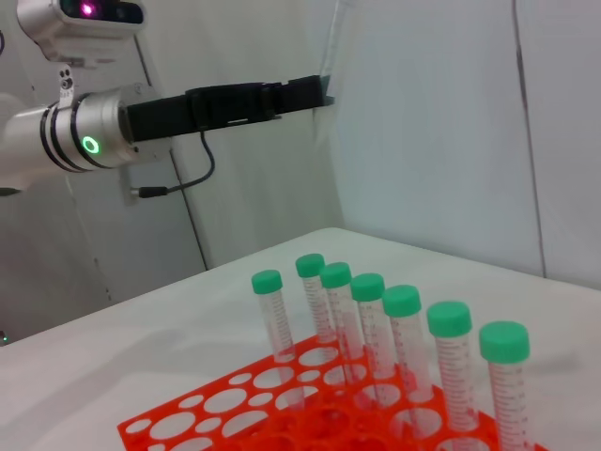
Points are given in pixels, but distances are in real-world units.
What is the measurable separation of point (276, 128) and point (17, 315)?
4.001 ft

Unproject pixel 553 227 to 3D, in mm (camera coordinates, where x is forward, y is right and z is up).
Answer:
(577, 248, -1)

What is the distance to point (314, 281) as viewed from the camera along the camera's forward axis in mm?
421

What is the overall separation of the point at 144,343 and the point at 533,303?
0.425 metres

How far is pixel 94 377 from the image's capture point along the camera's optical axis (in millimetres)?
601

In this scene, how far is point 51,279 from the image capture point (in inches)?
77.44

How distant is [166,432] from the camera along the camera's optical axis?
43.1cm

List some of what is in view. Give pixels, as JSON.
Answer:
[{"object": "faint clear tube", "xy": [334, 38]}]

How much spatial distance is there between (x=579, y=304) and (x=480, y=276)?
12.5 cm

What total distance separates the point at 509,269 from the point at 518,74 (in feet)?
0.715

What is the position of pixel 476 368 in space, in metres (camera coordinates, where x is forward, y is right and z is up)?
(0.467, 0.138, -0.116)

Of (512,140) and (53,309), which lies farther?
(53,309)

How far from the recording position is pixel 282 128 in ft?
4.342

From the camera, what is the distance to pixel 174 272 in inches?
83.43

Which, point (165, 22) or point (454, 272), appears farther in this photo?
point (165, 22)

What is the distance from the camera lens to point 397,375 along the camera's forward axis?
0.373 meters

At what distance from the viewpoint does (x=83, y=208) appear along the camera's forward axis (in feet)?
6.383

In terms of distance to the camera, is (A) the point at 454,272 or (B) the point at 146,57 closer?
(A) the point at 454,272
